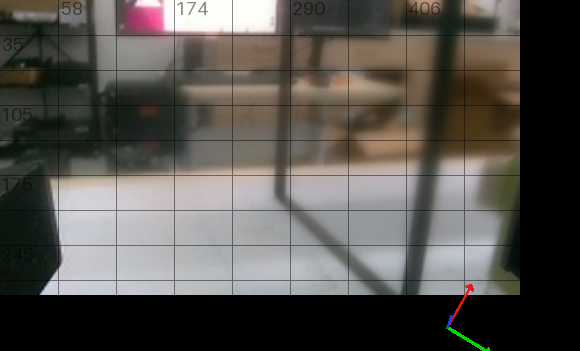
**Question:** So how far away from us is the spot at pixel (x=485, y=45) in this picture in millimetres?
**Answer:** 2954

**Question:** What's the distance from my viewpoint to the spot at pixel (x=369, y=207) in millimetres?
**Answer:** 426

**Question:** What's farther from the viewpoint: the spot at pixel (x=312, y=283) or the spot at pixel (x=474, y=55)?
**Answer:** spot at pixel (x=474, y=55)

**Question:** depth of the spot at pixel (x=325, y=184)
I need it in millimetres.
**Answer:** 481

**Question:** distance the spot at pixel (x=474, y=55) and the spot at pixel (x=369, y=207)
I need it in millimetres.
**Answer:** 2875

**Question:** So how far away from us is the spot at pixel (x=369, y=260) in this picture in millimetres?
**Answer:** 325

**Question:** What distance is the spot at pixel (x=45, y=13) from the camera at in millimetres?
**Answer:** 2624

